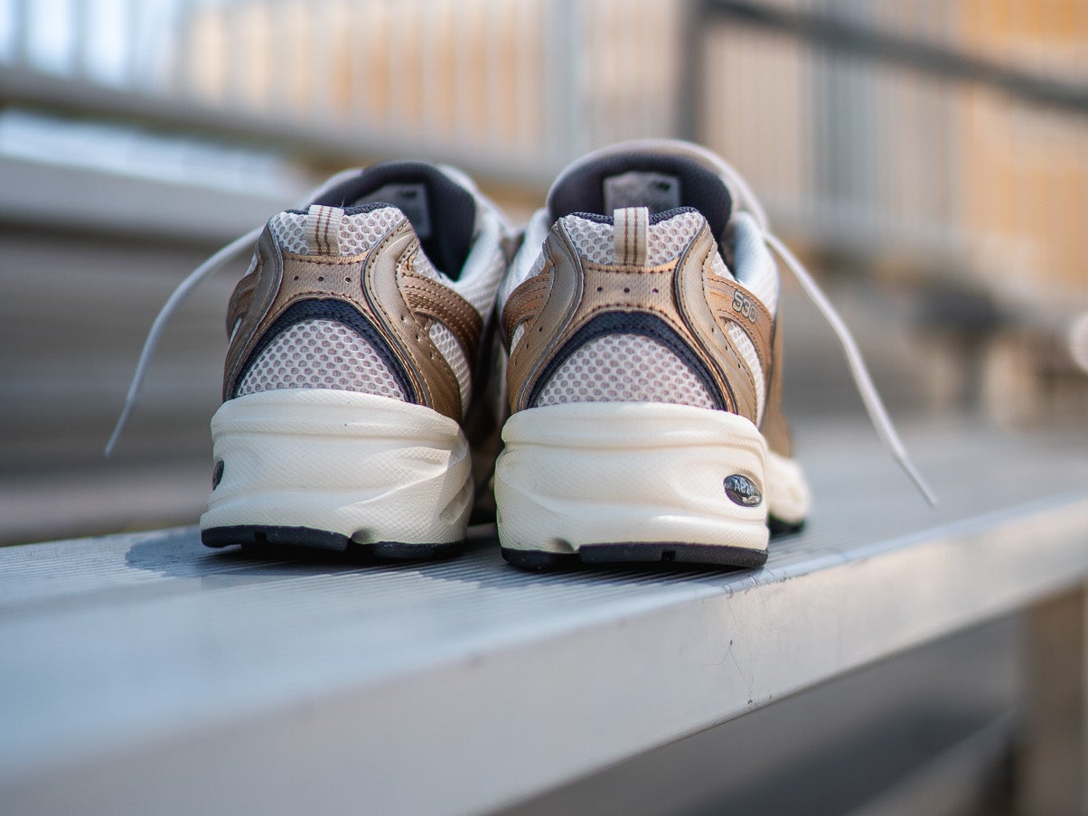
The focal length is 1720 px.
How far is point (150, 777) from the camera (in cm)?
32.6
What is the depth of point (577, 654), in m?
0.405
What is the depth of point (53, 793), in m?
0.315
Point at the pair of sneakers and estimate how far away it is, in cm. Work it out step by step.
Position in the image: (513, 370)
Edges: (130, 391), (858, 358)
Span in pixels = √((858 − 130)² + (391 − 358)²) = 729 px
Physical span ≈ 22.2 cm
Distance from the camera = focal length × physical span ÷ span in pixels = 1720 × 22.2 ÷ 729 = 52.4 cm
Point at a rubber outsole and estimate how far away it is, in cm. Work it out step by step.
Position in the image: (646, 557)
Edges: (506, 560), (801, 527)
Span in pixels = √((801 − 506)² + (560 − 527)²) = 297 px
Physical span ≈ 8.4 cm
Distance from the camera = focal length × physical span ÷ span in pixels = 1720 × 8.4 ÷ 297 = 48.6 cm
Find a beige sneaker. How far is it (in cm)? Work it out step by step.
Position in the image: (648, 371)
Edges: (648, 560), (652, 142)
Span in pixels = √((652 − 648)² + (560 − 142)²) = 418 px
Physical span ≈ 12.6 cm
Distance from the camera = focal length × physical span ÷ span in pixels = 1720 × 12.6 ÷ 418 = 51.8 cm
